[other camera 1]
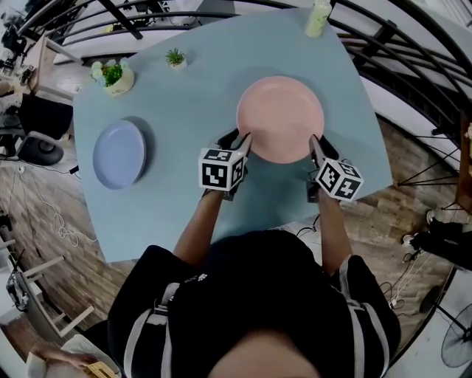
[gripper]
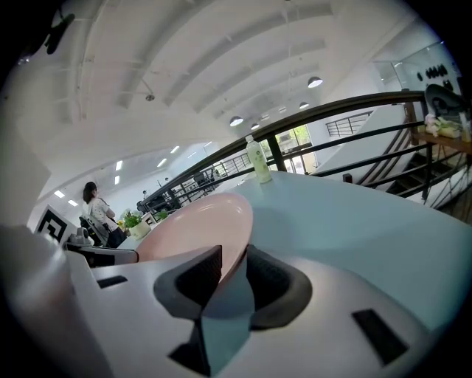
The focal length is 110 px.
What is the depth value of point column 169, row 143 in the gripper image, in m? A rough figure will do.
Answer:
3.0m
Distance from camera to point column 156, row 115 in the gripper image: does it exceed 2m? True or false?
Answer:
true
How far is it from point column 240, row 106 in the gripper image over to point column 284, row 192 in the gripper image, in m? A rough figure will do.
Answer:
6.1m
